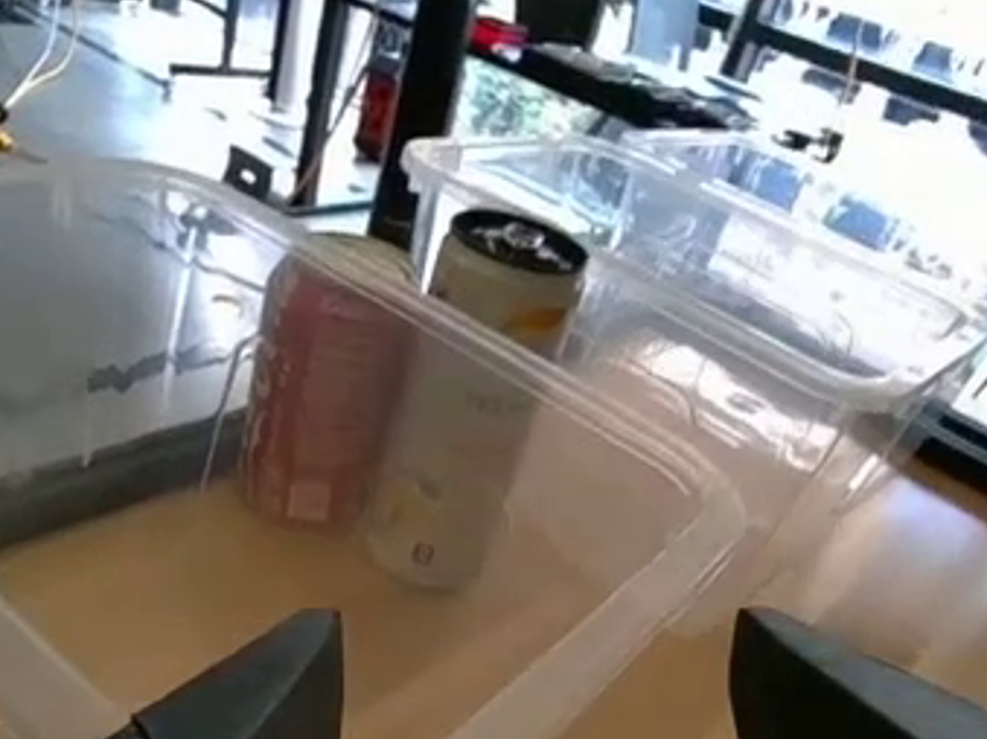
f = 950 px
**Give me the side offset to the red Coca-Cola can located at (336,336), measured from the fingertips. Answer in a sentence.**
Laterally, the red Coca-Cola can located at (336,336) lies away from the gripper tips by 4.7 centimeters left.

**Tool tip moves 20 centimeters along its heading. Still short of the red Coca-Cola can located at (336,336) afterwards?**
yes

